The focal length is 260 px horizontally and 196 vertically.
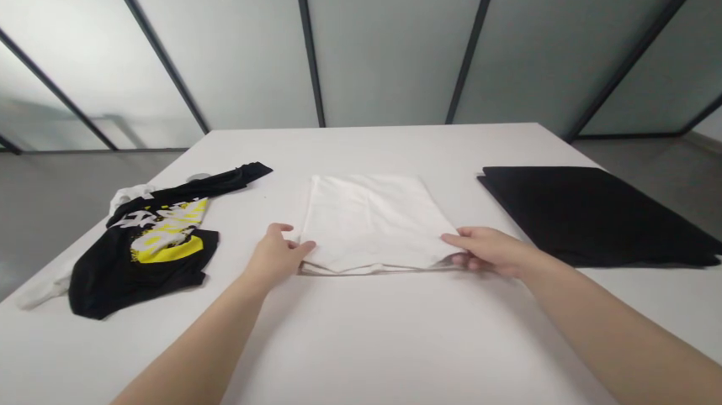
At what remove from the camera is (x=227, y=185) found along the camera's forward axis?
639 millimetres

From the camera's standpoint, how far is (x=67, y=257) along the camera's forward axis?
0.469 metres

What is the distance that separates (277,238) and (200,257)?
0.175 metres

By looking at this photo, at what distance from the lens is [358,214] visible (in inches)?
21.85

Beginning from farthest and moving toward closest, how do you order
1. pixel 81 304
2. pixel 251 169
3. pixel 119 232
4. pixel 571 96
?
pixel 571 96
pixel 251 169
pixel 119 232
pixel 81 304

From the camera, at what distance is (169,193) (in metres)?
0.587

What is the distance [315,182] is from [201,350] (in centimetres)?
47.7

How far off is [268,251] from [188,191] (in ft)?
1.228

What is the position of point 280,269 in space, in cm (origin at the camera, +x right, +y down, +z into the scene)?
(-12.2, 13.2, 38.1)

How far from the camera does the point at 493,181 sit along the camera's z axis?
2.195 ft

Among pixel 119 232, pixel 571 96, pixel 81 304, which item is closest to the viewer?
pixel 81 304

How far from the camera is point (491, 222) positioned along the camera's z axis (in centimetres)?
54.3

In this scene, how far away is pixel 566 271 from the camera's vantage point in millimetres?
354

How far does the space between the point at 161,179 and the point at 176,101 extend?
182.0 centimetres

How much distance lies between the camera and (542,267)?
36.0cm

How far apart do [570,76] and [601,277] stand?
7.116 feet

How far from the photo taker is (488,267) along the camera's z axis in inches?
17.63

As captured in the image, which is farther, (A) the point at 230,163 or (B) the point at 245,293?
(A) the point at 230,163

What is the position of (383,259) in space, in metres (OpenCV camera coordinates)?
(0.036, 0.130, 0.457)

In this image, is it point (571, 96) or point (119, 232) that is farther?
point (571, 96)

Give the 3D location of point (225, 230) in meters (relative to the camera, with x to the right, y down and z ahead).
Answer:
(-0.289, 0.077, 0.536)

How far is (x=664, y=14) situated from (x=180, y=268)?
2.670m

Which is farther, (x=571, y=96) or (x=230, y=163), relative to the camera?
(x=571, y=96)
